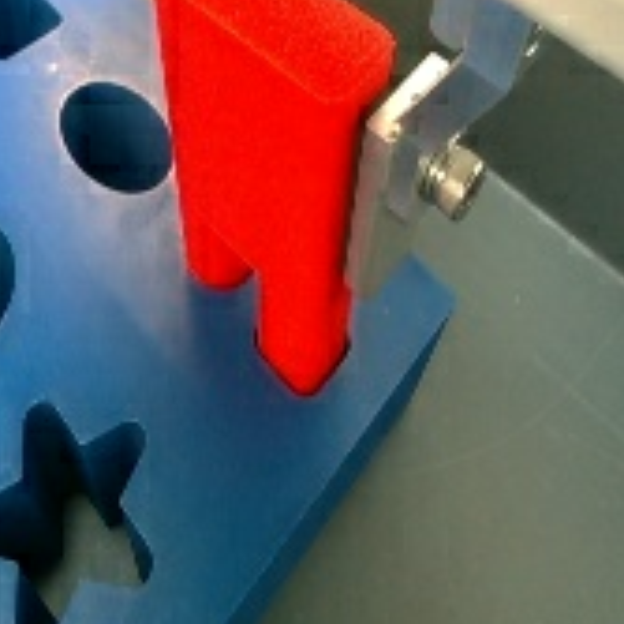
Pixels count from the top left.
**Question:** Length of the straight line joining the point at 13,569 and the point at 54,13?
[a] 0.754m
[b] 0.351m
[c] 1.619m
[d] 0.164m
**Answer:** d

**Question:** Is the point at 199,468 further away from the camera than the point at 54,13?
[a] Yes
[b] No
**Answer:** b

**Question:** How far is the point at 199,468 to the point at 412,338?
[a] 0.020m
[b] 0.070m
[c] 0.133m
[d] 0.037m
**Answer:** b

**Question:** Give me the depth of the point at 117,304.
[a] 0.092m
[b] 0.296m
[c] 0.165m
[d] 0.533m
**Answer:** c

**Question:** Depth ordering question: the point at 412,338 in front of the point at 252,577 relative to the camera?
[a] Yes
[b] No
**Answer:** b

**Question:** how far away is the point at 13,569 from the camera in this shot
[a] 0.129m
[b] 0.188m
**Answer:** a

